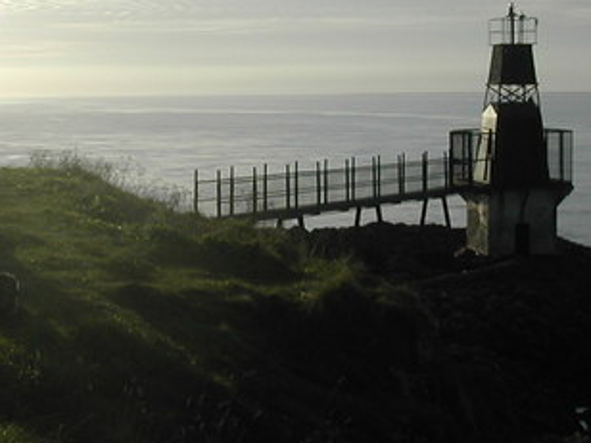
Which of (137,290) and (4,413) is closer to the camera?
(4,413)

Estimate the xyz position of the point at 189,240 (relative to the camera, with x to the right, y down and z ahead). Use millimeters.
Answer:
(-1952, 349, 18293)

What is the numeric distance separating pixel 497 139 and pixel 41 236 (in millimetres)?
27166

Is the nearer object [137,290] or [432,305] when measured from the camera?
[137,290]

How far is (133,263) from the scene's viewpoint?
15977 millimetres

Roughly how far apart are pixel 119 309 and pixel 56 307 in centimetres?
95

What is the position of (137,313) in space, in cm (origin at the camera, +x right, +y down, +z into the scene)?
(-217, 125, 1369)

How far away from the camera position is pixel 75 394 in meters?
10.4

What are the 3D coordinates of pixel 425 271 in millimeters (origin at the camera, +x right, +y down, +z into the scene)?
(4837, 1846, 38034)

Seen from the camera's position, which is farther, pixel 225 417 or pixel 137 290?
pixel 137 290

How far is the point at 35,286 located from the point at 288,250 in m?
6.84

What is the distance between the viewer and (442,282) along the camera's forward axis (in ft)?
118

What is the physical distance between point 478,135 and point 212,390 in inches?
1259

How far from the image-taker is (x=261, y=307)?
15.5m

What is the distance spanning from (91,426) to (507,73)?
34.2 m

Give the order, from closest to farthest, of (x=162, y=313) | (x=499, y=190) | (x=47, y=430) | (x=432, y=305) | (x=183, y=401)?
(x=47, y=430) < (x=183, y=401) < (x=162, y=313) < (x=432, y=305) < (x=499, y=190)

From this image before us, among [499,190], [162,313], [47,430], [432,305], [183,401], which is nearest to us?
[47,430]

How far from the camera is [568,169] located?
44.0m

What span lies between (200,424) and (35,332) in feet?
7.67

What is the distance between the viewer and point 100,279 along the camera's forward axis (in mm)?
14774

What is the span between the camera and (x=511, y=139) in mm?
40651

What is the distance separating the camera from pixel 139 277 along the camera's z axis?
50.9ft

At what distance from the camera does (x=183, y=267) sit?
56.2ft
